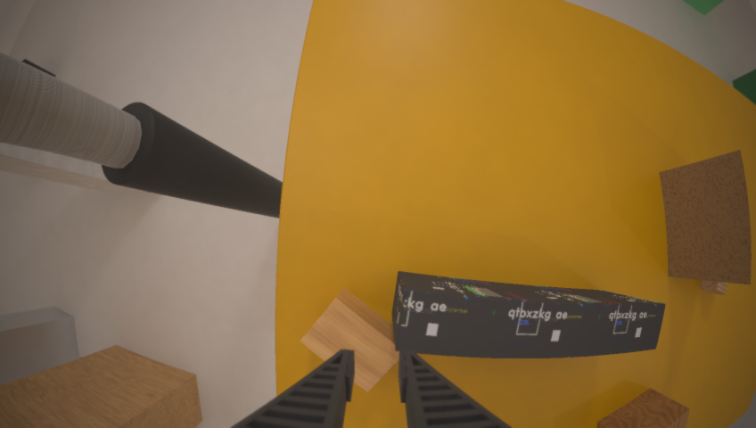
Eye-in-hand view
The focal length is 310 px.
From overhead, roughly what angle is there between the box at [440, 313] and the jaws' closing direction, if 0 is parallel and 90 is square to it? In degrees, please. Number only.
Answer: 7
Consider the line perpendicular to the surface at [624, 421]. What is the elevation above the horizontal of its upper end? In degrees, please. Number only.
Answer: 0
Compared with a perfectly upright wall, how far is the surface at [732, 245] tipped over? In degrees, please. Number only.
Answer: 0
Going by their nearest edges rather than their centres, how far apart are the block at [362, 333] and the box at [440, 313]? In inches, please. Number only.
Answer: 0.3
